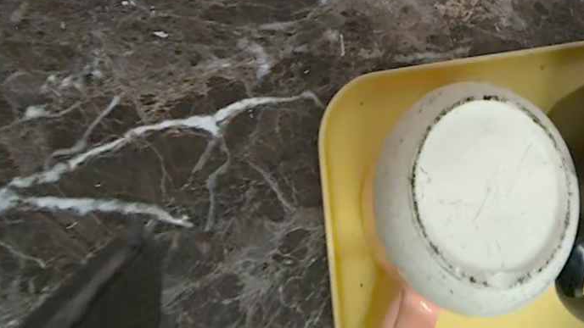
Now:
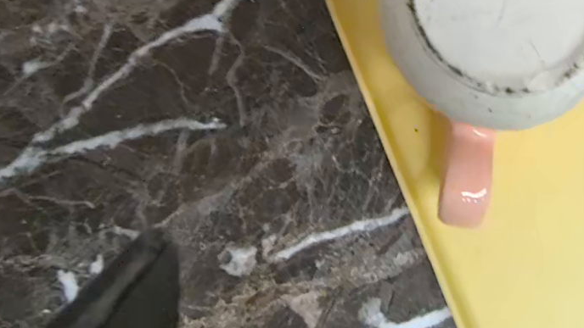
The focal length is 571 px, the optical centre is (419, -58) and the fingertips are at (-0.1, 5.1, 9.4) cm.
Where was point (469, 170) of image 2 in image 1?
out of view
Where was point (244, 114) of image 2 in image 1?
[211, 220]
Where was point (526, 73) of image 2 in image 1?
[489, 268]
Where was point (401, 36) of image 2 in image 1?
[396, 203]
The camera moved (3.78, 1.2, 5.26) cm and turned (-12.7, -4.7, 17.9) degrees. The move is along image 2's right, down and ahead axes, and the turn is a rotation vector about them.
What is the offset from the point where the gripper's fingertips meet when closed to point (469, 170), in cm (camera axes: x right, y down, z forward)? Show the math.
In image 1: out of view, so can't triangulate
Depth by eye ≈ 20.8 cm
Right of the camera ≈ 1.8 cm
Down from the camera ≈ 7.8 cm
Offset = (right, down, depth) − fingertips = (1.8, 7.8, 20.8) − (-0.1, 5.1, 9.4) = (1.9, 2.7, 11.4) cm
Between the fingers? no
